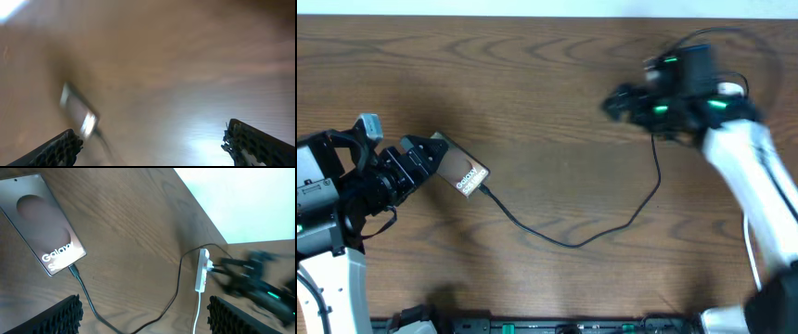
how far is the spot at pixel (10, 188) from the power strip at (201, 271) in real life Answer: About 0.684 meters apart.
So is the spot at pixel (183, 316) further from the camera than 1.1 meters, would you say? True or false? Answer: false
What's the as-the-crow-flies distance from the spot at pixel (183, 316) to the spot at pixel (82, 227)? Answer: 0.516 meters or so.
